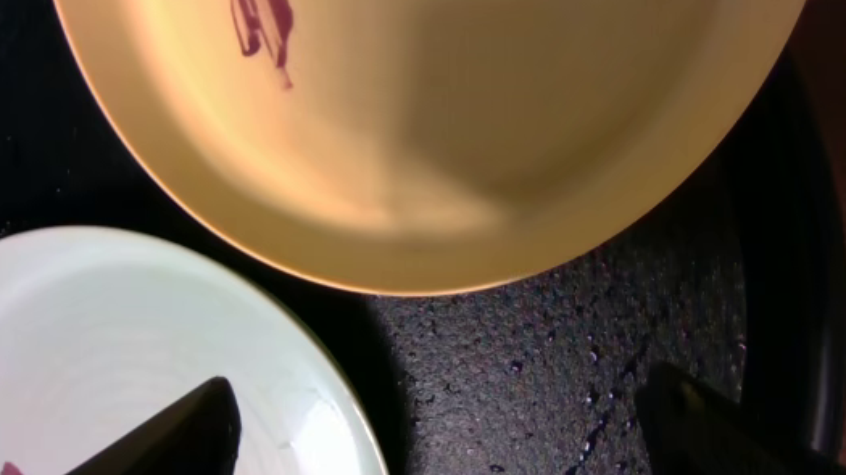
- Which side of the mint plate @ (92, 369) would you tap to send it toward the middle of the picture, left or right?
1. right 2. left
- 2
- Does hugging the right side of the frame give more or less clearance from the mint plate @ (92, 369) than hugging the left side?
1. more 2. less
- 1
